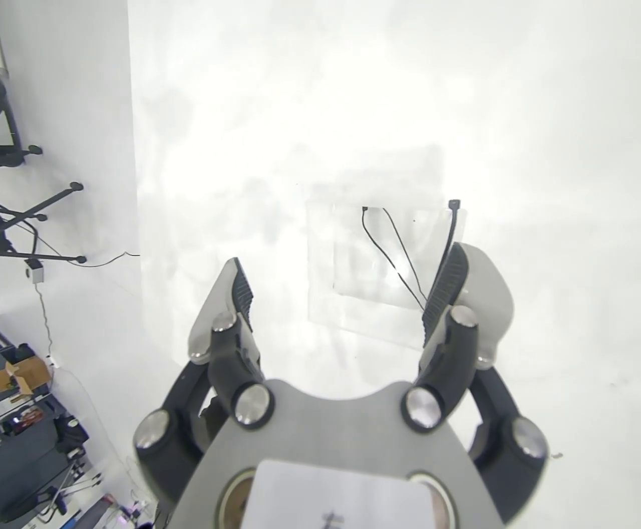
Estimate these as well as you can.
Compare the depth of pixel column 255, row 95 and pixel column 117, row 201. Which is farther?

Pixel column 117, row 201

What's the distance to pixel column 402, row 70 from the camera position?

14.2 cm

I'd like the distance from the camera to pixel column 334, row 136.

16.7 cm

